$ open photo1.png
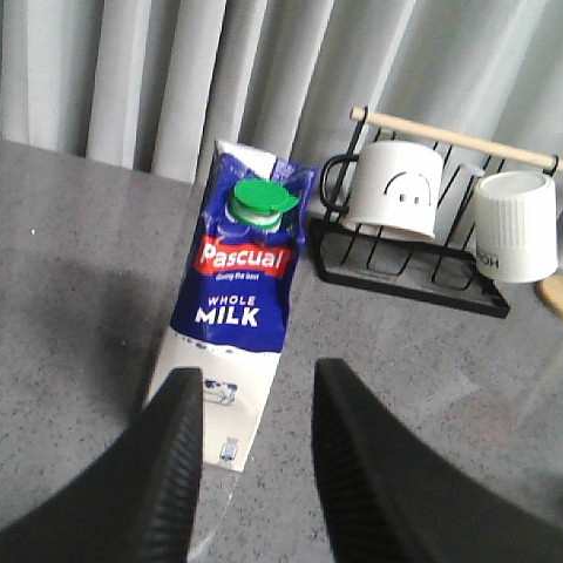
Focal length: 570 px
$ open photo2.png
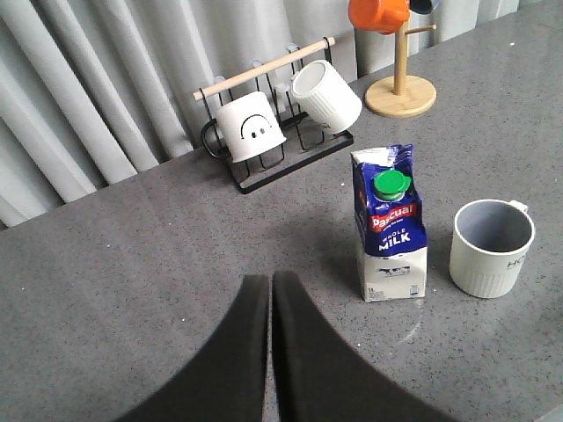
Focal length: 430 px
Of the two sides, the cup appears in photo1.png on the right.
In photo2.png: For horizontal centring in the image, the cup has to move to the left.
